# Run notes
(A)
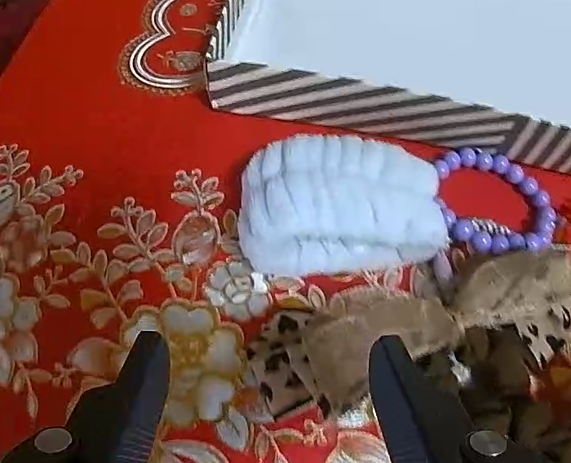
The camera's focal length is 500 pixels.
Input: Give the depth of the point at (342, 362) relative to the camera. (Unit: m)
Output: 0.158 m
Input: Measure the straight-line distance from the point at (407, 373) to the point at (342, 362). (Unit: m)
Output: 0.061 m
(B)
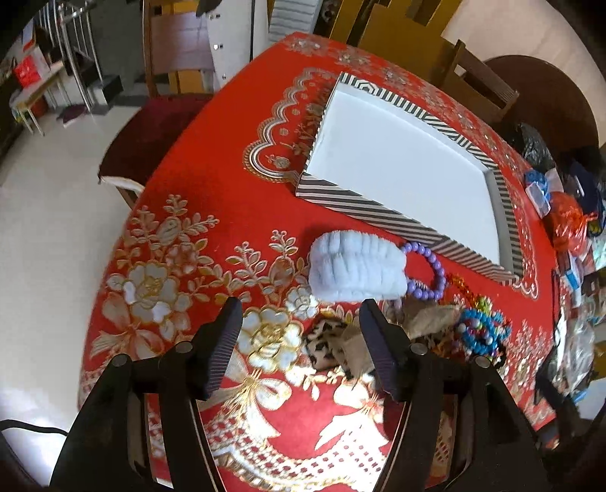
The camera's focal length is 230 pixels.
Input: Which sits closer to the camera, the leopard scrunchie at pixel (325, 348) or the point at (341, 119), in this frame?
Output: The leopard scrunchie at pixel (325, 348)
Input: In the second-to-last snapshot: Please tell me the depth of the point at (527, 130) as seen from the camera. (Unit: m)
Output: 0.214 m
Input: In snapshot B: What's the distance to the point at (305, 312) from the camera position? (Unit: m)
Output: 0.179 m
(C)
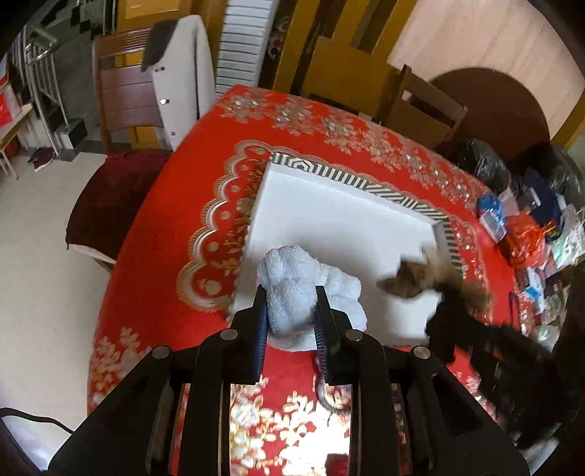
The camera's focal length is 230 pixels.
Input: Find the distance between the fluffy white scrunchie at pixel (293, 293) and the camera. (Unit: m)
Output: 0.108 m
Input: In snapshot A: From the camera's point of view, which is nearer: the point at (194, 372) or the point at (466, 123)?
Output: The point at (194, 372)
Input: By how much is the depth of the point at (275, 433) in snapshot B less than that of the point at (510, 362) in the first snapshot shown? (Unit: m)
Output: 0.039 m
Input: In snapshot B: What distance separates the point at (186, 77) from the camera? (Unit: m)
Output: 0.883 m
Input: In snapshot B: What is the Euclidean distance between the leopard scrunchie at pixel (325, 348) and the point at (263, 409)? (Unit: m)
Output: 0.069 m
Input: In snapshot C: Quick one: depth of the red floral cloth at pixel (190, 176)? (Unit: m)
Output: 0.284 m
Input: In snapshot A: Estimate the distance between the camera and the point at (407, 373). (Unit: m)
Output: 0.099 m
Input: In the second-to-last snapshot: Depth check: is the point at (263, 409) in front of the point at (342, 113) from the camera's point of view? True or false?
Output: True
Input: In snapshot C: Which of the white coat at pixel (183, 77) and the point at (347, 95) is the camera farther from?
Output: The point at (347, 95)
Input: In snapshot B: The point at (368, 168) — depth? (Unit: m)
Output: 0.245 m
